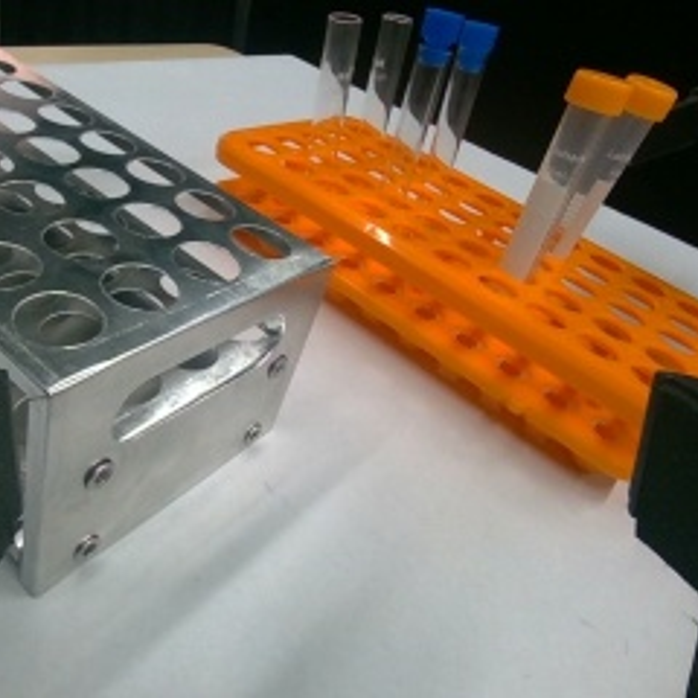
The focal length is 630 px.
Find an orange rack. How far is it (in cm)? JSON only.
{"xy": [551, 344], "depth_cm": 23.8}
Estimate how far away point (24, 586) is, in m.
0.162
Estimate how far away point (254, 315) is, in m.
0.169
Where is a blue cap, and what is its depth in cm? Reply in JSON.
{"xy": [440, 42], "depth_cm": 26.1}
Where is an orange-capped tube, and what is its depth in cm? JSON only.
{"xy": [600, 94], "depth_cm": 22.4}
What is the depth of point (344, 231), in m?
0.279
